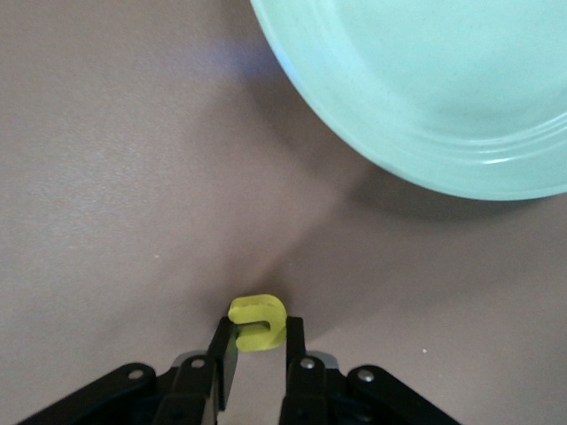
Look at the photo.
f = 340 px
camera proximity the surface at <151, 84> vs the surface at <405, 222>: the surface at <151, 84>
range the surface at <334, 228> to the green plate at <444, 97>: 0.070 m
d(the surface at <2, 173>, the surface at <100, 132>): 0.044 m
